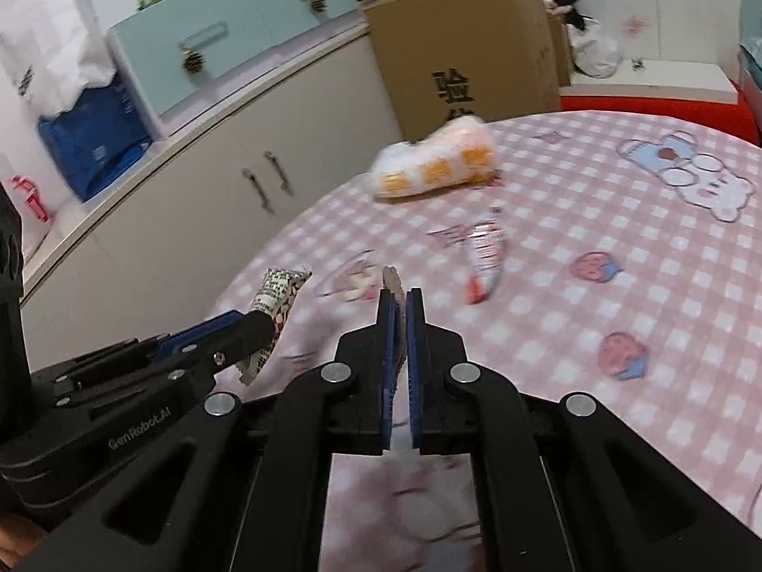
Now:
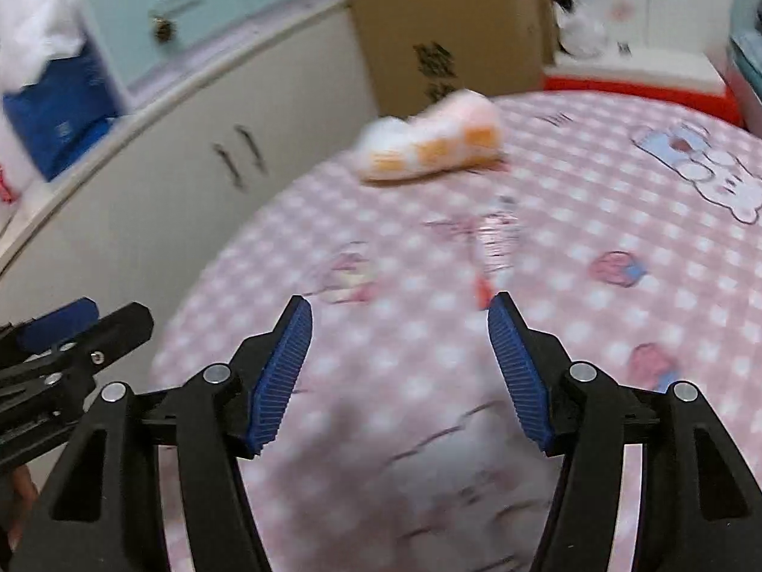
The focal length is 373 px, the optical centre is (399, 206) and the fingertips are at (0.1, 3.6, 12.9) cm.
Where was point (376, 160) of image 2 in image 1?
[386, 180]
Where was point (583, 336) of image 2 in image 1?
[559, 326]
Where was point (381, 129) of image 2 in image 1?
[392, 153]
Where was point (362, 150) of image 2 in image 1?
[375, 172]
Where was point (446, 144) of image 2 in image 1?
[445, 164]
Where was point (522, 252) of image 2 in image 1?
[509, 255]
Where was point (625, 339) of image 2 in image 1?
[597, 329]
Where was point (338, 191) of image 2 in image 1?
[354, 209]
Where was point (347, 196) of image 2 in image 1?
[361, 212]
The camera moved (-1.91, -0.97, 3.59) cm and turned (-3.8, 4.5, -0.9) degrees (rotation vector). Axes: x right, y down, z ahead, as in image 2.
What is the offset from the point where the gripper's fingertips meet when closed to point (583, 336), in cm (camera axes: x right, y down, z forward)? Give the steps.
In image 1: (559, 326)
Lens distortion: too large to triangulate
Depth by eye ~ 16.1 cm
Right of the camera ~ 9.2 cm
Down from the camera ~ 6.5 cm
Offset = (right, down, depth) - fingertips = (9.2, 6.5, 16.1) - (0.1, 3.6, 12.9) = (9.1, 2.9, 3.2) cm
Is that point where the fingertips would close? no
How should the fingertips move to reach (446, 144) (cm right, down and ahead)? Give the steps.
In image 1: (445, 164)
Lens distortion: small
Without the rotation = (445, 164) rotated by (3.8, -4.5, 0.9) degrees = (417, 140)
Disparity in x = 417 - 446 = -29 px
Pixels from centre = 417 - 399 = 18 px
Depth = (focal length * move right - pixels from centre * move ahead) / disparity = (373 * (-1.91) - 18 * 3.59) / (-29) = (-712.43 - 64.62) / (-29) = -777.05 / (-29) = 26.8 cm
Right of the camera = (x - centre x) * depth / focal length = (446 - 399) * 26.8 / 373 = 3.4 cm
Down from the camera = (y - centre y) * depth / focal length = (144 - 206) * 26.8 / 373 = -4.5 cm
Offset = (right, down, depth) - fingertips = (3.4, -4.5, 26.8) - (0.1, 3.6, 12.9) = (3.3, -8.1, 13.9) cm
Is that point where the fingertips would close? no
